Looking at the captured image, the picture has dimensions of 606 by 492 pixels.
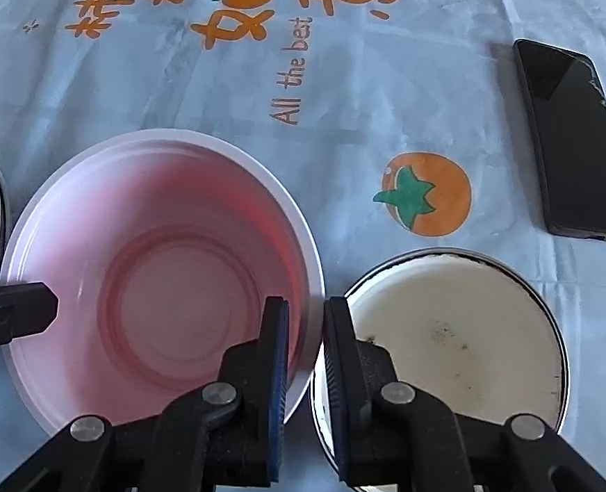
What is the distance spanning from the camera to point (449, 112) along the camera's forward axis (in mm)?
253

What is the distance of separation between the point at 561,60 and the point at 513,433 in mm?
309

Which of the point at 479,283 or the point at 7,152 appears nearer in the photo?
the point at 479,283

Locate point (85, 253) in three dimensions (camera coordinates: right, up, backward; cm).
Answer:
(-8.8, -0.5, -15.8)

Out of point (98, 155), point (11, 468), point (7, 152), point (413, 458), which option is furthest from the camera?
point (7, 152)

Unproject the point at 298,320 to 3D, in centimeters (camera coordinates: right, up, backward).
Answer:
(-0.1, -2.3, -13.0)

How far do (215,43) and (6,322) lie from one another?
0.241m

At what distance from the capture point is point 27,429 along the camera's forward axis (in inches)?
7.05

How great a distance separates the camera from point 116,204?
15.8 centimetres

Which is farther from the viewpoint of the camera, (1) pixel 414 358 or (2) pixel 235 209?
(1) pixel 414 358

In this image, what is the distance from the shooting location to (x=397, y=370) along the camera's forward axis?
196 millimetres

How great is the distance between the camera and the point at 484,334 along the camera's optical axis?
19.0 centimetres

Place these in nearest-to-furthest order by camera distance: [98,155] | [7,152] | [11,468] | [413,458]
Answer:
1. [413,458]
2. [98,155]
3. [11,468]
4. [7,152]

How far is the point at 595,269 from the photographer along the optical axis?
0.696ft

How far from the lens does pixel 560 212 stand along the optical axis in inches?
8.66

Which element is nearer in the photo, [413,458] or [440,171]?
[413,458]

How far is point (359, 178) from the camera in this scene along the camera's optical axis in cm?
23.5

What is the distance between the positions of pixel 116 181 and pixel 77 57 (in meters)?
0.204

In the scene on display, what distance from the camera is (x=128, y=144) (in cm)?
14.1

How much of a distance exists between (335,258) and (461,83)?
15.5 centimetres

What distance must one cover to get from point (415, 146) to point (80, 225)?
18.7 cm

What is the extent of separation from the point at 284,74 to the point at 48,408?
0.774ft

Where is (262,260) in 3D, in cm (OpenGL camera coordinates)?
(-1.5, -0.6, -16.0)
